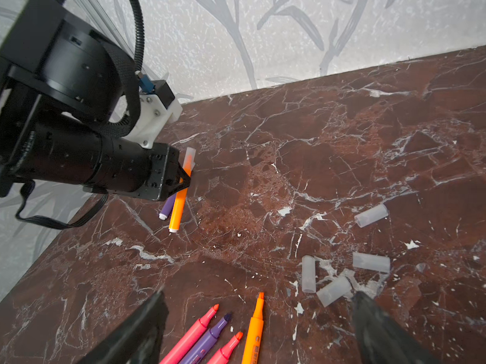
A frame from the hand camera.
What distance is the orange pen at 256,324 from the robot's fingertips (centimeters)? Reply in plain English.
Straight-line range from the fingertips to the orange pen at 256,324: 16.0cm.

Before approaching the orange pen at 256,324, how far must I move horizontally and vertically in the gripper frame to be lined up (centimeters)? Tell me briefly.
Go 0.2cm left and 14.1cm down.

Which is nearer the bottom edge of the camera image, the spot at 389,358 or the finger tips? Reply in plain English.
The spot at 389,358 is closer to the bottom edge than the finger tips.

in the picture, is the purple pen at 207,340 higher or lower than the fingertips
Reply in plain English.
In the picture, the purple pen at 207,340 appears lower than the fingertips.

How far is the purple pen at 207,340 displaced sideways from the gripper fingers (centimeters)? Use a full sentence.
The TCP must translate sideways to align with the purple pen at 207,340, by 5.6cm left.

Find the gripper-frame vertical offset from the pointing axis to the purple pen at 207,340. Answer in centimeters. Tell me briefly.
Shift 16.2cm down.

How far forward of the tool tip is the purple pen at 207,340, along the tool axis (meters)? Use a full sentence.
The axial distance from the jaws to the purple pen at 207,340 is 0.069m.

